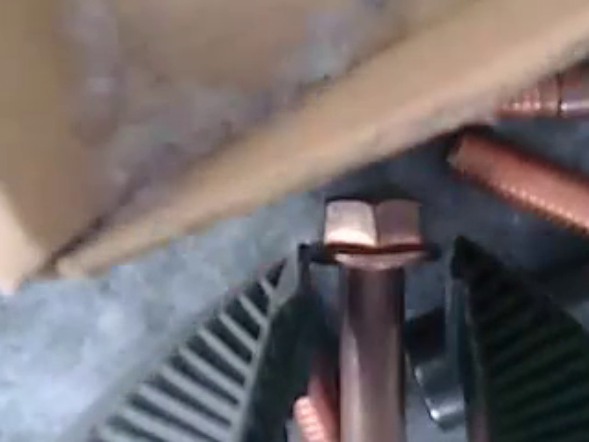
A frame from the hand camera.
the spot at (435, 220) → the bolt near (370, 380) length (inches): 1.0
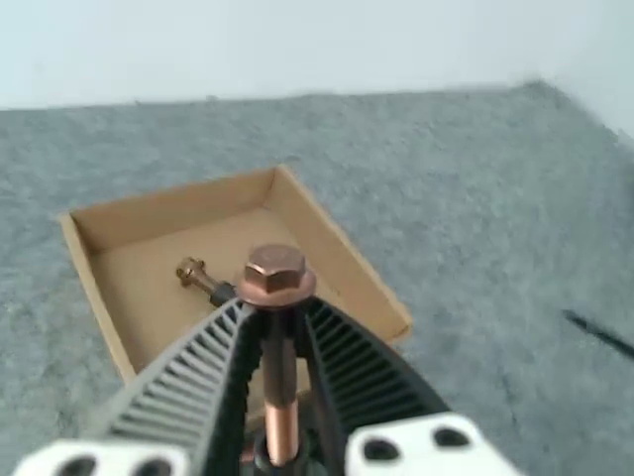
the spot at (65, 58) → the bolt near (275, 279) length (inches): 13.4
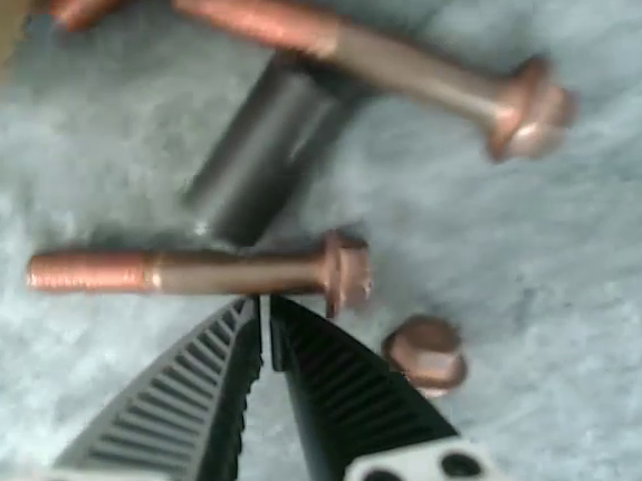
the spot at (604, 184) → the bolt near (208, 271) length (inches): 3.4
